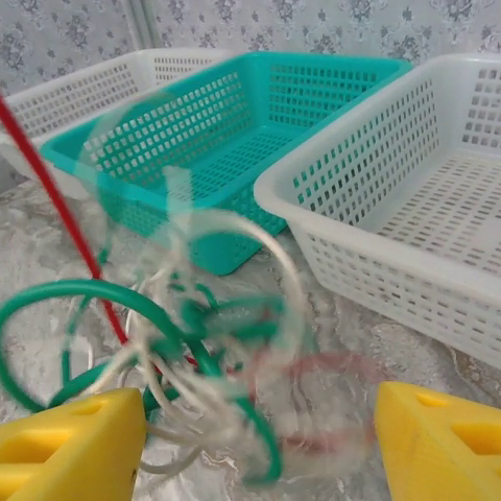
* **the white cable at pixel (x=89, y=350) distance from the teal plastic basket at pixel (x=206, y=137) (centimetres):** 33.8
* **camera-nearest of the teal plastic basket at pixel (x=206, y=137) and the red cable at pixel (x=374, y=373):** red cable
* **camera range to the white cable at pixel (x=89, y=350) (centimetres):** 33.5
